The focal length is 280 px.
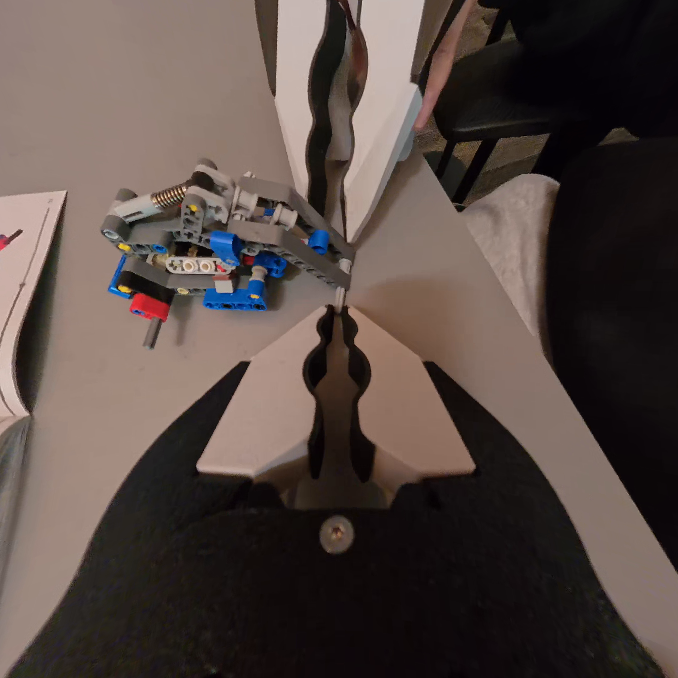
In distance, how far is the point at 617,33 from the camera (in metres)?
0.178

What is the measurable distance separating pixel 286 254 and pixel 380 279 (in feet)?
0.189

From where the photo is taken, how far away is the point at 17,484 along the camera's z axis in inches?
5.24

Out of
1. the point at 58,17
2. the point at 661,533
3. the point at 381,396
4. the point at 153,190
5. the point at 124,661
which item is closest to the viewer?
the point at 124,661

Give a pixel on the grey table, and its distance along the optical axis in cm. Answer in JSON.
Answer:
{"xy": [110, 110], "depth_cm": 19.0}

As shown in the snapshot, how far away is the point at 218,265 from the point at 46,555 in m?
0.150

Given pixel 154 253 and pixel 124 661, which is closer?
pixel 124 661

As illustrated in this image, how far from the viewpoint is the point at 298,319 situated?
154 millimetres

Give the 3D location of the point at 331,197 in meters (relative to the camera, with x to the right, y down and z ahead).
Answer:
(-0.005, -0.086, 0.173)

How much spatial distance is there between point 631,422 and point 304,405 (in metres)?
0.173

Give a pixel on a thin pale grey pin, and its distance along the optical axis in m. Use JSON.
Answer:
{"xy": [340, 293], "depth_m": 0.155}

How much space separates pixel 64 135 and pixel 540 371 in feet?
1.049

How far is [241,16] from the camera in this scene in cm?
21.2

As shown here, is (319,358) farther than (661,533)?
No

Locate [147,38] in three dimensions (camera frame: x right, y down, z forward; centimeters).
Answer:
(-13.9, -21.8, 20.6)

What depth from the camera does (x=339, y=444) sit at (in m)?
0.138

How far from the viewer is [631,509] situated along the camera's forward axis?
0.128 metres

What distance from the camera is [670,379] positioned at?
0.133 m

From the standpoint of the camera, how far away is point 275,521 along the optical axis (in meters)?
0.052
